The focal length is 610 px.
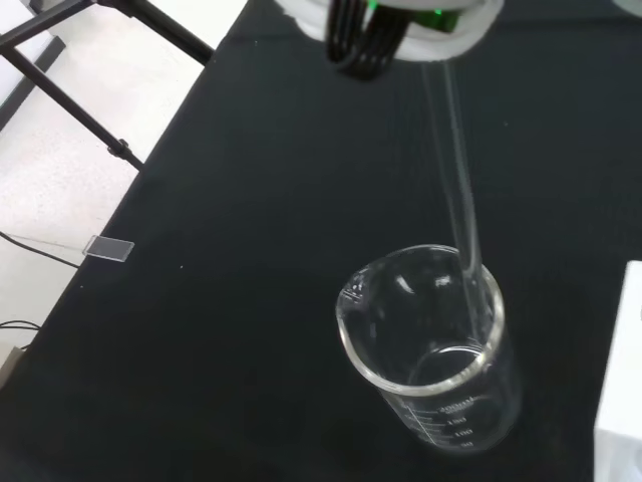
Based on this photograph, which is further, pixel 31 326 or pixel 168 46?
pixel 168 46

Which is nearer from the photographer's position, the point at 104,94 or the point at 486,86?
the point at 486,86

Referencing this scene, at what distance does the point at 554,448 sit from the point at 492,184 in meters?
0.169

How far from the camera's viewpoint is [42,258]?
173.9 centimetres

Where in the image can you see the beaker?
(432, 346)

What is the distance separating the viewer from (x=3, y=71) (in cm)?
219.8

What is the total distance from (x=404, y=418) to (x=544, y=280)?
0.400 ft

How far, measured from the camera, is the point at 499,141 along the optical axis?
1.360 ft

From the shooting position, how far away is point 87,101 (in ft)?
6.871

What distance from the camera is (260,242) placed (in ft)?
1.448

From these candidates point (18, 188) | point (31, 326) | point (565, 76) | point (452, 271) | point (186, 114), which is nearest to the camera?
point (452, 271)

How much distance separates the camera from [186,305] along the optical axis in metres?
0.433

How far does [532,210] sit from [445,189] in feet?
0.189

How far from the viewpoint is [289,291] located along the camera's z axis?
408 millimetres

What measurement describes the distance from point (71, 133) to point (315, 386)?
1.911 m

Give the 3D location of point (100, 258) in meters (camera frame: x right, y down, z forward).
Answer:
(-0.178, 0.013, 0.491)

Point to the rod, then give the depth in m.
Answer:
(459, 191), 0.399 m

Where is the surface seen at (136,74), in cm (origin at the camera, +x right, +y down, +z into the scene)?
(-62.9, -56.3, 207.9)

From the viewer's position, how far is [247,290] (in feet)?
1.381
